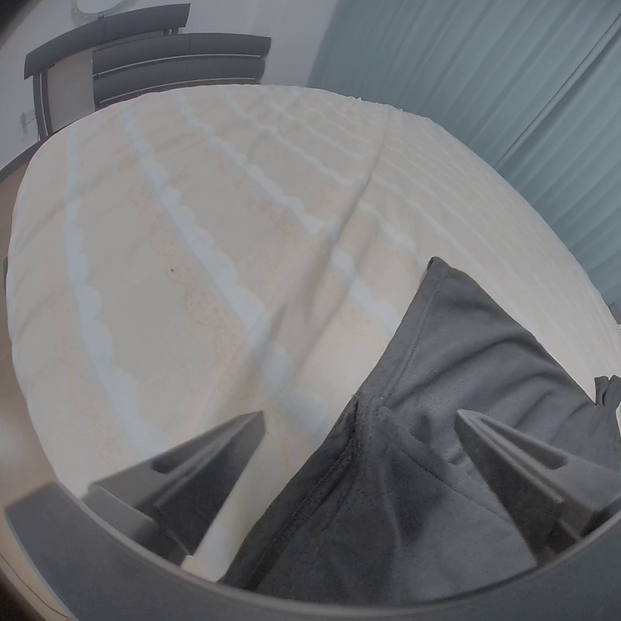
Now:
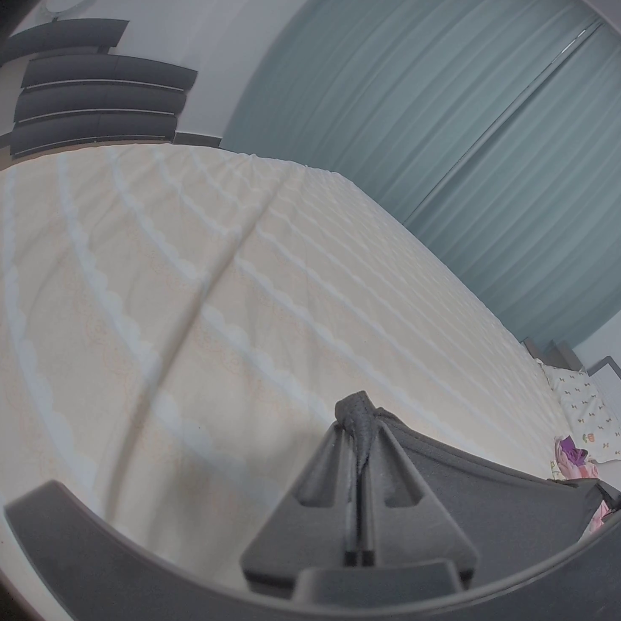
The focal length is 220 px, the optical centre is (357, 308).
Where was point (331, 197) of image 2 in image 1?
[426, 139]
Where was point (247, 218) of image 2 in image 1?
[376, 141]
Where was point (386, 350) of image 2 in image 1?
[489, 237]
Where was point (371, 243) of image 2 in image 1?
[467, 175]
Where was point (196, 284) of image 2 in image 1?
[362, 166]
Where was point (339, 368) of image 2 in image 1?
[460, 231]
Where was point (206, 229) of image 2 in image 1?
[353, 143]
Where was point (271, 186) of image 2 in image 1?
[381, 125]
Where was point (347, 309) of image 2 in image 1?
[458, 205]
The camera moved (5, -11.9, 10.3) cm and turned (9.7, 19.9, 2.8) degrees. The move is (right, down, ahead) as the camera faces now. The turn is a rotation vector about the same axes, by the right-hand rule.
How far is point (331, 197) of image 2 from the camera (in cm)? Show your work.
Same point in image 1: (426, 139)
Lens distortion: too large to triangulate
Depth by eye ≈ 62.2 cm
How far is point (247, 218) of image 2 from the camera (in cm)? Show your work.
Same point in image 1: (376, 141)
Lens distortion: too large to triangulate
Depth by eye ≈ 28.3 cm
